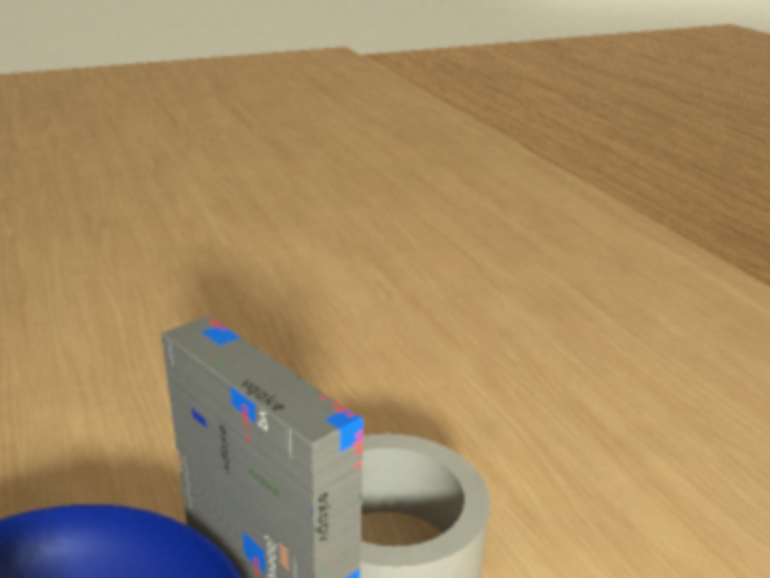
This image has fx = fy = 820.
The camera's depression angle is 27 deg.
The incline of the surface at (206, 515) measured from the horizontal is 90 deg.
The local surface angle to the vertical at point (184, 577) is 42 deg.
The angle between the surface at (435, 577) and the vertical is 0 deg.
